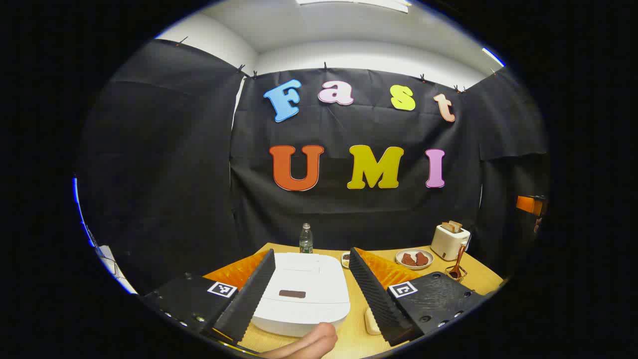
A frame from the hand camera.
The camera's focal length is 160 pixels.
Question: Say how far the spot at pixel (375, 103) is from the small green-labelled plastic bottle at pixel (306, 238). [mm]
Answer: 1005

Question: how far apart the spot at pixel (391, 225) and the spot at pixel (248, 121)
[mm]
Answer: 1252

Question: What is the range offset of the spot at pixel (401, 243) behind the small green-labelled plastic bottle at pixel (306, 238)? [mm]
Answer: 283

Question: Please compute the straight-line distance between the spot at pixel (191, 212) and the spot at pixel (279, 243). [mm]
Answer: 618

Question: Give me the depth of the spot at pixel (279, 243). [mm]
Answer: 984

Question: quick q: the spot at pixel (394, 117) under 570 millimeters from the cam? (yes/no)
Answer: no

Question: Compute the depth of the spot at pixel (391, 225) in camera coordinates. [mm]
Answer: 954

Question: How far is the spot at pixel (401, 243) away from the spot at pixel (394, 117)? [mm]
Answer: 994

